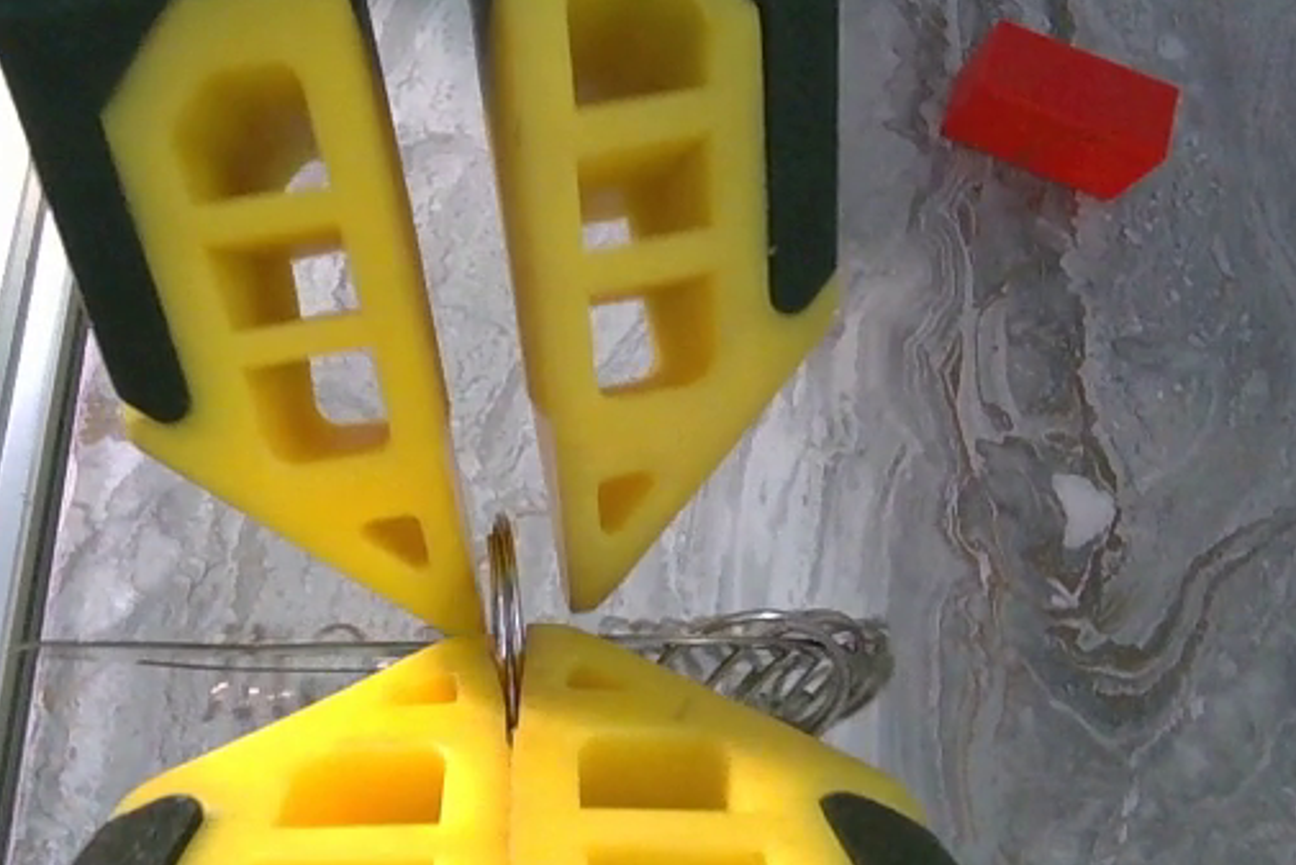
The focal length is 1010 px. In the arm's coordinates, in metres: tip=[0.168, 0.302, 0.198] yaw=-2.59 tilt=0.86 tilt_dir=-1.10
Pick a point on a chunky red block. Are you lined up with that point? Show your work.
Chunky red block: at (1045, 106)
Going straight down, the gripper lands at: (446, 729)
Offset right in the image ≈ 0.184 m
Offset up in the image ≈ 0.173 m
Image right, in the arm's axes = (cos(yaw), sin(yaw)) = (cos(-2.59), sin(-2.59)) = (-0.852, -0.524)
Image up, in the arm's axes = (-sin(yaw), cos(yaw)) = (0.524, -0.852)
Move = offset right × image right + offset up × image up = 0.184 × (-0.852, -0.524) + 0.173 × (0.524, -0.852) = (-0.066, -0.244) m
Goal = tip + move = (0.168, 0.302) + (-0.066, -0.244) = (0.102, 0.058) m
Length of the move = √((-0.066)² + (-0.244)²) = 0.253 m
Lined up (within 0.02 m)? 0.253 ≥ 0.02, so no
